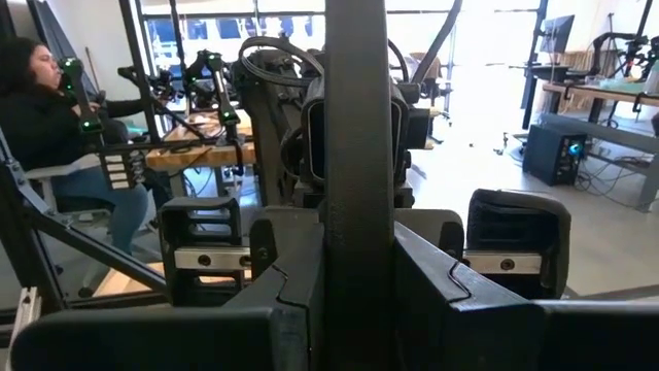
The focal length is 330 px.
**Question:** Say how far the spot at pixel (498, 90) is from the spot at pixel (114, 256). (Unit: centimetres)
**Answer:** 516.3

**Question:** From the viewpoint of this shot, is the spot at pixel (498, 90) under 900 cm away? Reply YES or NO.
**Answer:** YES.

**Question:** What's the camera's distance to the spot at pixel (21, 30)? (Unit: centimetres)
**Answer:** 272.5

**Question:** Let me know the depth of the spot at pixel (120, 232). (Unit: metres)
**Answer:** 1.724

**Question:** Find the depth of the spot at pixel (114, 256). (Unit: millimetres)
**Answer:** 501

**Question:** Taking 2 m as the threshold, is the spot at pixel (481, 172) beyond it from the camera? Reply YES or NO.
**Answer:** YES.

